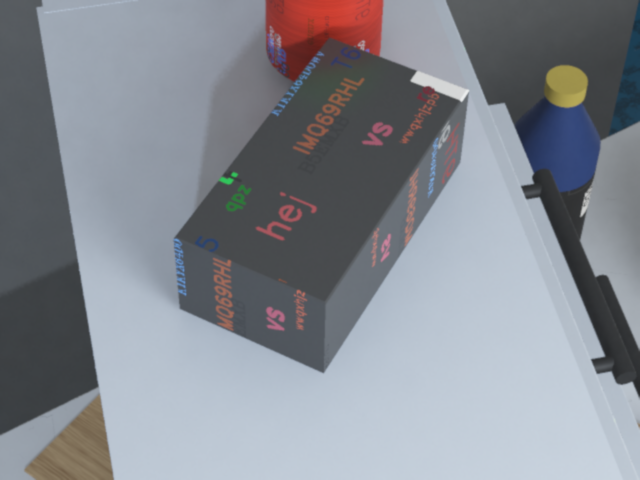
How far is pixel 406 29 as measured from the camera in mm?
856

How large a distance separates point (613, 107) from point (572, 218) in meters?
0.72

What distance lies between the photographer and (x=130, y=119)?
0.81 meters

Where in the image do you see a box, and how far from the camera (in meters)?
[321, 203], 0.708 meters

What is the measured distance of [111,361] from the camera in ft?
2.35

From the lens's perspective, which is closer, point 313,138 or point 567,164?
point 313,138

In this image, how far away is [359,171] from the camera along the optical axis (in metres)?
0.72

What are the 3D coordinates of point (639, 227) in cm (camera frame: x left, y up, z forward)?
(-26.9, 1.1, 134.4)

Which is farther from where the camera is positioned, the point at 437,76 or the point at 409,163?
the point at 437,76

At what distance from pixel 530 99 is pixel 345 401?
1.15 m

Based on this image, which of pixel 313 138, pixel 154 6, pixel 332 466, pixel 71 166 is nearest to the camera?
pixel 332 466

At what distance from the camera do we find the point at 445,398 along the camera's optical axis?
0.71 metres

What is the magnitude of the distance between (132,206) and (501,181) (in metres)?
0.18

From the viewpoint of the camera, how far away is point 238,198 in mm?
709

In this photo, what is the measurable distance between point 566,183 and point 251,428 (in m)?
0.56

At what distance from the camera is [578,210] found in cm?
123.0

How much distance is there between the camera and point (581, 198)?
4.000 feet

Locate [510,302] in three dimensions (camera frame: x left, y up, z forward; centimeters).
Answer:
(-8.8, -2.9, 74.0)
